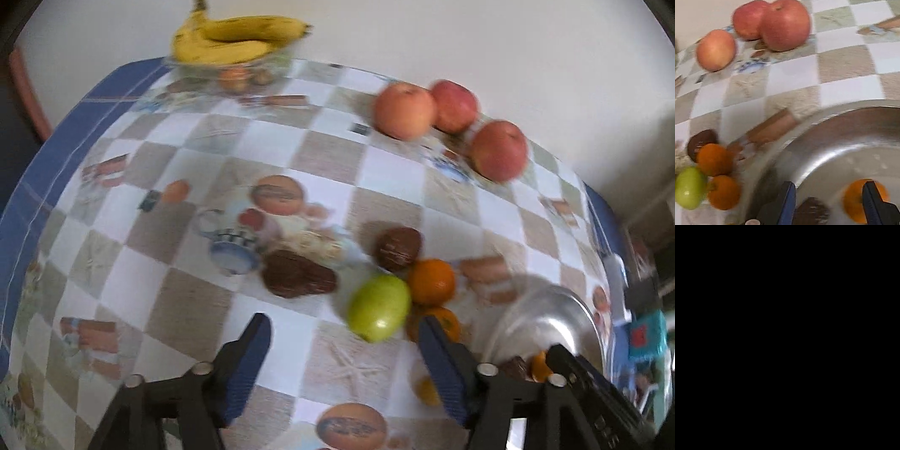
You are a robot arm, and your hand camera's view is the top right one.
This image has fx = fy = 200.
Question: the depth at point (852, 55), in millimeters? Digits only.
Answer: 234

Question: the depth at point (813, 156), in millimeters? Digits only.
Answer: 181

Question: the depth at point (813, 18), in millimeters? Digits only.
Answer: 326

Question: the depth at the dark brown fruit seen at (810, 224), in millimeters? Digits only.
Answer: 137

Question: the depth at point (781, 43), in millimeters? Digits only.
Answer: 269

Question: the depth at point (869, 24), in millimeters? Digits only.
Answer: 275

